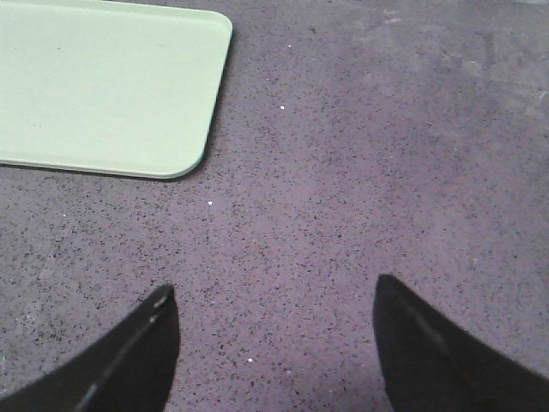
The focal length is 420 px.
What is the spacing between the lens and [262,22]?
540mm

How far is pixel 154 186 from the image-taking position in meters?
0.38

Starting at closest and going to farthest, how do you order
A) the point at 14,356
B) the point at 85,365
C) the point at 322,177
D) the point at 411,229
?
the point at 85,365 < the point at 14,356 < the point at 411,229 < the point at 322,177

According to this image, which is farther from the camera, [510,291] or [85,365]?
[510,291]

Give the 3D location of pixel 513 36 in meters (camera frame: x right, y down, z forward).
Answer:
(0.309, -0.204, 0.546)

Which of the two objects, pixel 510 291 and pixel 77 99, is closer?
pixel 510 291

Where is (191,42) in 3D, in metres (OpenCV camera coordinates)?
(-0.096, -0.183, 0.506)

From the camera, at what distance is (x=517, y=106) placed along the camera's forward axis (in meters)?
0.47

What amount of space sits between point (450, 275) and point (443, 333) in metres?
0.29

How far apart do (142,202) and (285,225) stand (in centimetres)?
12.7

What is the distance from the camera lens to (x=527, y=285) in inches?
13.45

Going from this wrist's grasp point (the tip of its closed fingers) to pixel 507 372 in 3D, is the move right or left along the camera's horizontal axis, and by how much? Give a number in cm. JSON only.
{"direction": "right", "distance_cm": 3.5}

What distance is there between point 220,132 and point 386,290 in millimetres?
342

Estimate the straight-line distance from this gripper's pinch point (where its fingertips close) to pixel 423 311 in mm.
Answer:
39

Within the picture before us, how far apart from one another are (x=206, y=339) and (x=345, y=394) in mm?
103

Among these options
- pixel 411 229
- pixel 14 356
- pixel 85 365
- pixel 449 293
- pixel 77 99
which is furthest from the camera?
pixel 77 99

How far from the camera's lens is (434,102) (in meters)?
0.47

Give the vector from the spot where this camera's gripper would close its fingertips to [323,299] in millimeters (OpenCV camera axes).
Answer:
(37, 48, 210)

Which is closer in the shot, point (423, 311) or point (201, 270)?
point (423, 311)

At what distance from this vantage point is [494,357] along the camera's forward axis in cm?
7.5

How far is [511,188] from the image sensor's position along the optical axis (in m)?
0.40

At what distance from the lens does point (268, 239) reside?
35.5 centimetres

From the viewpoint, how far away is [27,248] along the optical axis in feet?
1.12

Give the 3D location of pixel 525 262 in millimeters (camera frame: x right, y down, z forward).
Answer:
(211, 55, 354)

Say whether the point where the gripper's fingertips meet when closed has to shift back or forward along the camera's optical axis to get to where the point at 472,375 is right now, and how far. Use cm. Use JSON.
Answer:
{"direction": "back", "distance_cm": 4.8}

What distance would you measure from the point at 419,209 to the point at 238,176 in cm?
16.7

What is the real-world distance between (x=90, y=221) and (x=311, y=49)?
323 millimetres
